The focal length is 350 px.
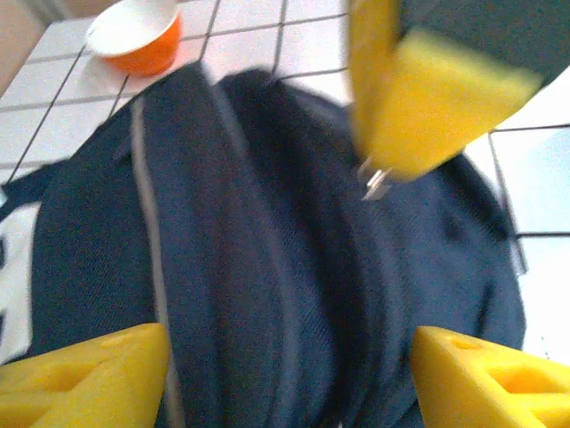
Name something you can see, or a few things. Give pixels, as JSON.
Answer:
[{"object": "dark fabric", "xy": [267, 249]}]

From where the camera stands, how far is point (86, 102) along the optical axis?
1.457 ft

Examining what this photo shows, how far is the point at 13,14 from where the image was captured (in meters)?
0.556

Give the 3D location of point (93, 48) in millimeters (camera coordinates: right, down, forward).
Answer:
(-220, -193, 403)

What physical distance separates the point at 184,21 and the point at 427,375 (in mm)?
544

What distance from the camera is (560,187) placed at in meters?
0.266

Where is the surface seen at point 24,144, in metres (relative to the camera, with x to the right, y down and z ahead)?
(-0.317, -0.087, 0.427)

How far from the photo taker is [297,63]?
0.399 metres

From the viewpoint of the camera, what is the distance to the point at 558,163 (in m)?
0.276

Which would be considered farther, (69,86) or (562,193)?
(69,86)

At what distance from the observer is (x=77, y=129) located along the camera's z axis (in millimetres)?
421

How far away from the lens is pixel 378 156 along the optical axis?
0.100m

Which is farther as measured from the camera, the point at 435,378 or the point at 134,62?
the point at 134,62

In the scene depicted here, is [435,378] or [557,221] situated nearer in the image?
[435,378]

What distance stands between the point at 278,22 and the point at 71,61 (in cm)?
30.4

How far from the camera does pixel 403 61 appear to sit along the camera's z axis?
0.246ft

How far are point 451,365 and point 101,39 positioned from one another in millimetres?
502

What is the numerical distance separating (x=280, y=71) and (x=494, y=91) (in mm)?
352
